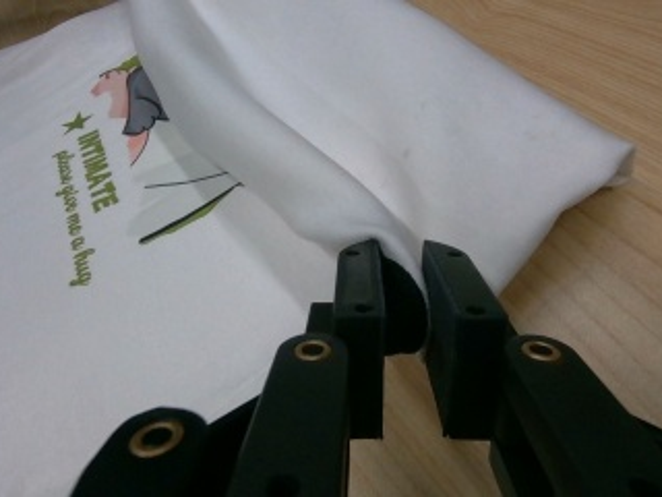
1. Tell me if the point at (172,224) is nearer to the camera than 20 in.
yep
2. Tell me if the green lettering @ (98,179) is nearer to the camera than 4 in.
nope
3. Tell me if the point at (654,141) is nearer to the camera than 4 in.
nope
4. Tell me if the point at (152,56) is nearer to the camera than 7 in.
nope
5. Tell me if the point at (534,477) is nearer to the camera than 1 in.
nope
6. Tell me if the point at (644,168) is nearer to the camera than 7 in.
yep
